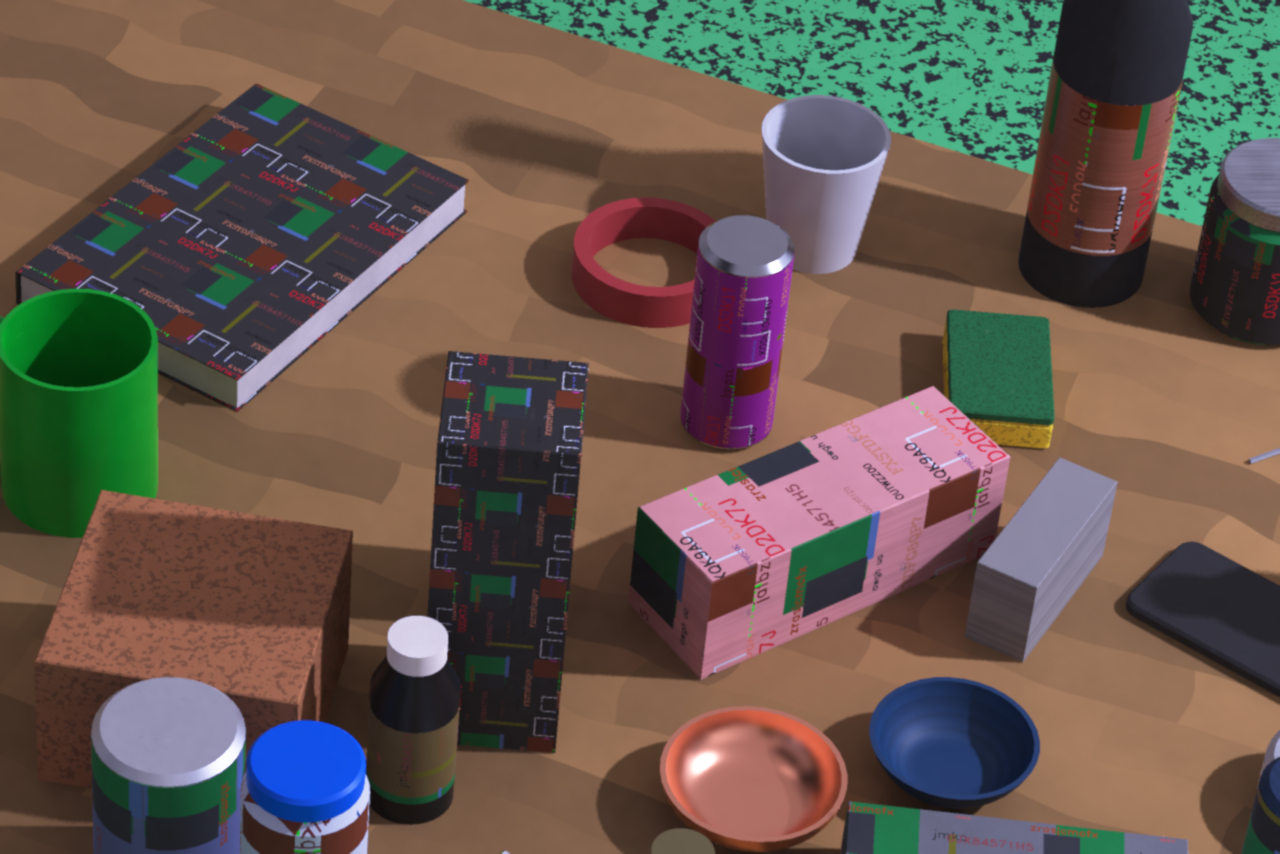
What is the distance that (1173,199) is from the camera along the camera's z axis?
3.688m

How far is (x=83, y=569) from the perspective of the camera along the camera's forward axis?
2090mm

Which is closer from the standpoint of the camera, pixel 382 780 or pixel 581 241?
pixel 382 780

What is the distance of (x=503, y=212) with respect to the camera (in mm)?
2477

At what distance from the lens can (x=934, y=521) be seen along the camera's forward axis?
2226mm

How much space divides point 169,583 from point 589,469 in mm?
310

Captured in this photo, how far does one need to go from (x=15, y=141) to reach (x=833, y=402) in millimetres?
532

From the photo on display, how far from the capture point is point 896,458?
7.296ft

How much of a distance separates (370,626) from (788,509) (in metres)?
0.233

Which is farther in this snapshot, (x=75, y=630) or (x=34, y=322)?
(x=34, y=322)

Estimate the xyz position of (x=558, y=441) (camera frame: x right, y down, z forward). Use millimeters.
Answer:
(-40, 7, 2005)

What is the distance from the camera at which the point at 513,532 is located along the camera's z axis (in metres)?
2.035

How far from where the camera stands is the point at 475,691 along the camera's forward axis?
6.917ft

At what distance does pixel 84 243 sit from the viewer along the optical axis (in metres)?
2.386

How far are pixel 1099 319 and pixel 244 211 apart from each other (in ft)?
1.678

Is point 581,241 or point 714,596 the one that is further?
point 581,241

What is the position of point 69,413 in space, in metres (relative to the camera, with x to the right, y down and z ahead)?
(-0.302, -0.007, 2.174)
